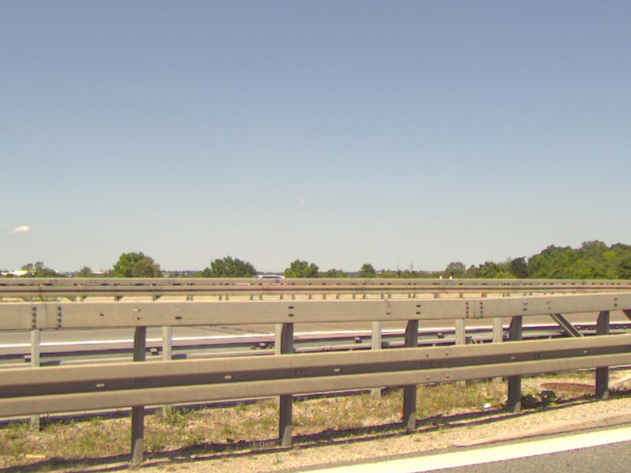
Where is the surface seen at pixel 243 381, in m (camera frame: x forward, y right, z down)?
(5.63, -0.56, 1.06)

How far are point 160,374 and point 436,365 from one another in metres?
2.56

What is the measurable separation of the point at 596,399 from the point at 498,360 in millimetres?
1371

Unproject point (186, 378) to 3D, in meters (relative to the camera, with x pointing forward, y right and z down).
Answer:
(5.43, -0.97, 1.01)

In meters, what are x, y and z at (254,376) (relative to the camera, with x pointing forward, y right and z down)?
(5.72, -0.48, 1.05)

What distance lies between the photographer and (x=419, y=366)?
6.58m

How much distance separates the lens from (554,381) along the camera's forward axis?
372 inches

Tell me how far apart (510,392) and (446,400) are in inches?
33.6

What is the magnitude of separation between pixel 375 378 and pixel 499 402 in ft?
7.44

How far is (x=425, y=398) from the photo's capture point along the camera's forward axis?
818 centimetres

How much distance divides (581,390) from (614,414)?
4.70 feet

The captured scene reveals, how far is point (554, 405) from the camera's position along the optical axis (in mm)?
7528

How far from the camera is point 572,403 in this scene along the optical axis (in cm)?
755

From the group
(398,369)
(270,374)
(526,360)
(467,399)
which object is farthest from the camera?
(467,399)

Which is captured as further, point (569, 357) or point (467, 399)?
point (467, 399)

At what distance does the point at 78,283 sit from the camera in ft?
74.3

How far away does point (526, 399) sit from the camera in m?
7.96

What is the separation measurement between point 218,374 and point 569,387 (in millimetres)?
4993

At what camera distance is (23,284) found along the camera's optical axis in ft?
71.5

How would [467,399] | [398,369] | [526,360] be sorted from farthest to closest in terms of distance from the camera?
[467,399] > [526,360] > [398,369]

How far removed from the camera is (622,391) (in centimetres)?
802

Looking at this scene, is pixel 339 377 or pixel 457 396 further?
pixel 457 396

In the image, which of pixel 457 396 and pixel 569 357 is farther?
pixel 457 396
